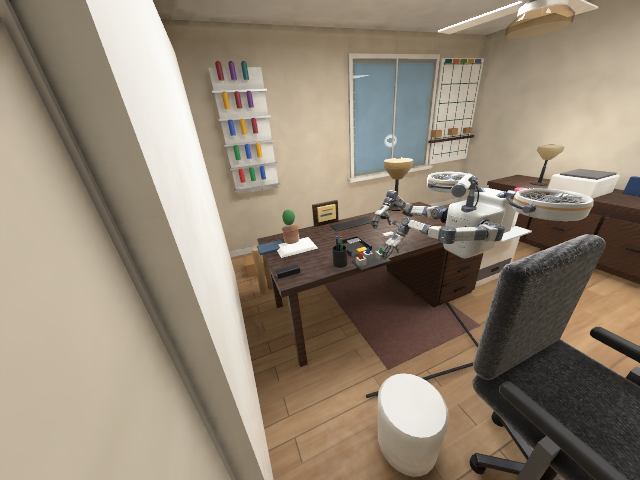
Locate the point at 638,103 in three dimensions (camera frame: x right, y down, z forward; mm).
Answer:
(3393, -1454, 2609)

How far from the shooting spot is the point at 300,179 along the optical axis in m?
3.503

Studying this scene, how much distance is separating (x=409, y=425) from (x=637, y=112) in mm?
4016

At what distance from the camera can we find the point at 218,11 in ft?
7.550

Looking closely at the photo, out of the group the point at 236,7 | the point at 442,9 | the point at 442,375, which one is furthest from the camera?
the point at 442,9

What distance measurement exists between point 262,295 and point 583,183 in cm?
352.2

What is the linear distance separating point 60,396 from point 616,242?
3794 mm

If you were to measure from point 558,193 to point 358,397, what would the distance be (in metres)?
1.652

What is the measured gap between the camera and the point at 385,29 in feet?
10.369

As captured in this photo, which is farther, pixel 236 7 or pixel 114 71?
pixel 236 7

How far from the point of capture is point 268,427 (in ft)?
4.959

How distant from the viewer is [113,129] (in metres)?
0.338

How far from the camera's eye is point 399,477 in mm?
1259

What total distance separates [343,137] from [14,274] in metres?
3.679

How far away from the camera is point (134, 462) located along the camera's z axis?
0.299m

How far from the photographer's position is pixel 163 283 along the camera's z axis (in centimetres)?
44.4

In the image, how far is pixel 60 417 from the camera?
213 mm

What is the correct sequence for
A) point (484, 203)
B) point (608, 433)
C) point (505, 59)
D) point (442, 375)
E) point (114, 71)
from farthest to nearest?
point (505, 59) → point (442, 375) → point (484, 203) → point (608, 433) → point (114, 71)

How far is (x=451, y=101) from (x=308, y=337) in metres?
4.161

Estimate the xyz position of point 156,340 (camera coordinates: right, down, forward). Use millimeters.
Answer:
(-300, 184, 449)

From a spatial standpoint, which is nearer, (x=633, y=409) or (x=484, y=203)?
(x=633, y=409)

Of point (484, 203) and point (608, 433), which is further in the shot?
point (484, 203)

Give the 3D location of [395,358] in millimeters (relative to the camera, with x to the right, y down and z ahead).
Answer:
(575, 903, 1866)
